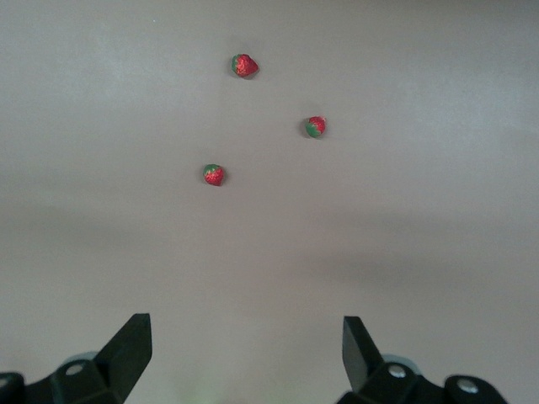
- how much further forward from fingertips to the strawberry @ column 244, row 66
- about 36 centimeters
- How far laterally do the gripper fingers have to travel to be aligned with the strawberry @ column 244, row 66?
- left by 3 centimeters
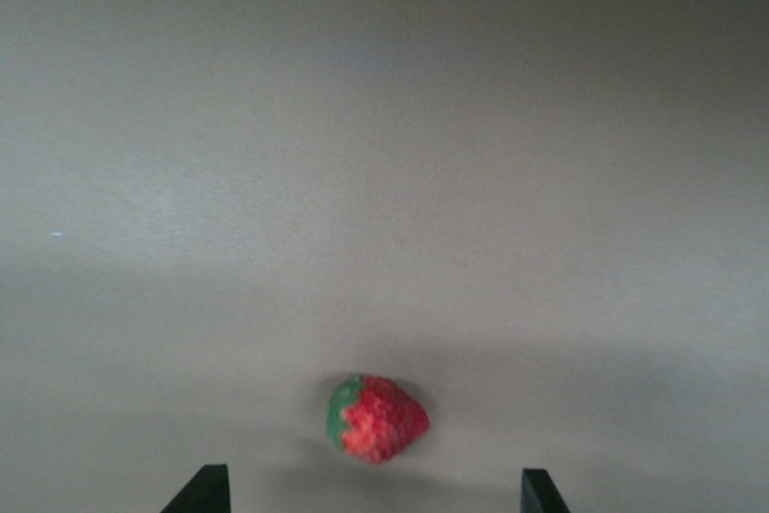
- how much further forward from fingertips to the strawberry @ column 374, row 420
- about 2 centimeters
